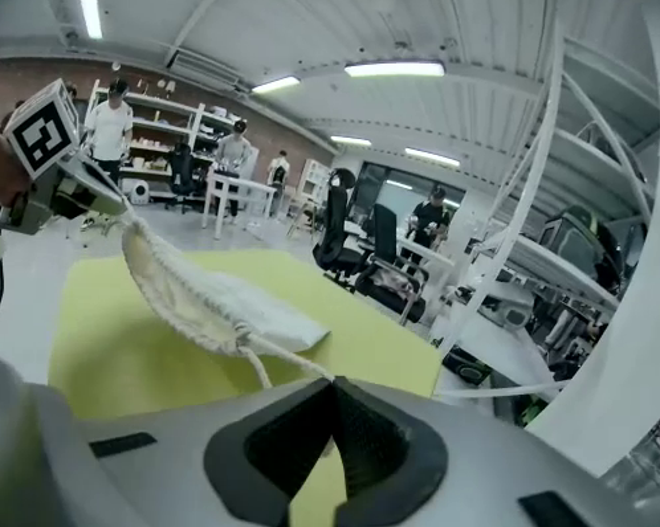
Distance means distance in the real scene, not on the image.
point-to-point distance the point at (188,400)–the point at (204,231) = 2.97m
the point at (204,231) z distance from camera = 2.57m
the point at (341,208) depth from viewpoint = 1.53m
